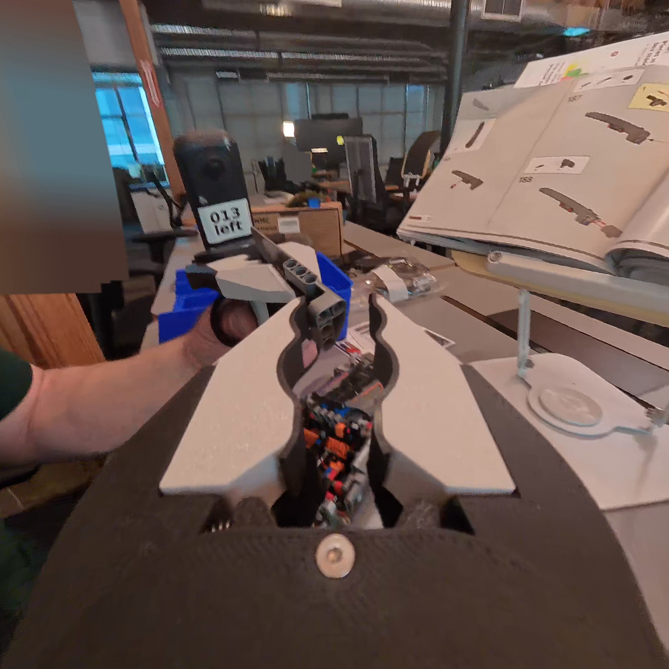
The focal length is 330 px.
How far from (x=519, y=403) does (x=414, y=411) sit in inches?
14.97

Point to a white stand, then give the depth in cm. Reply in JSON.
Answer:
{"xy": [573, 404], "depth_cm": 37.3}

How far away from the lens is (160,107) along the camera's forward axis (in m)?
4.107

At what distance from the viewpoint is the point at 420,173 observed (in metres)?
2.943

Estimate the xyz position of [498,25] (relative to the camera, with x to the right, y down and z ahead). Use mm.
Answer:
(2367, -4422, 4575)

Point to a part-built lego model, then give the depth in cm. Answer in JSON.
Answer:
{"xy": [337, 429], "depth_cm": 31.0}

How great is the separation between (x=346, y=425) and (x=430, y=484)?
0.846 feet

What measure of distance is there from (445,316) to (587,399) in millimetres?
271

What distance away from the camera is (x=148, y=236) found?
1.281 metres

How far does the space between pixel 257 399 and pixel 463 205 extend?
0.378m

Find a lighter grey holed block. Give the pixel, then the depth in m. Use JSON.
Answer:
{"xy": [326, 317], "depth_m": 0.138}

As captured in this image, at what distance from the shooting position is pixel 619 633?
45 mm

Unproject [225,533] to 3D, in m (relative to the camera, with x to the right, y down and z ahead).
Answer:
(-0.017, 0.032, 0.052)

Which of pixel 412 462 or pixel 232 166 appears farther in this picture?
pixel 232 166

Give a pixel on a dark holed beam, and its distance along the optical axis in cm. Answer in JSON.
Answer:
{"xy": [300, 272], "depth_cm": 16.2}

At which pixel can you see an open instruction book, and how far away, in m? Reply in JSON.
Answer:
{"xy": [573, 177], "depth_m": 0.299}

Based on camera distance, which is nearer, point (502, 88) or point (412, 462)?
point (412, 462)

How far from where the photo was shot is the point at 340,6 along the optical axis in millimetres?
3825

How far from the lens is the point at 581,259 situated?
27.5 centimetres

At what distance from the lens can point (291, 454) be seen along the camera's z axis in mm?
71

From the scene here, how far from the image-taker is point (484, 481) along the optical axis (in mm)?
64

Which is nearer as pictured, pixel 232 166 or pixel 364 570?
pixel 364 570
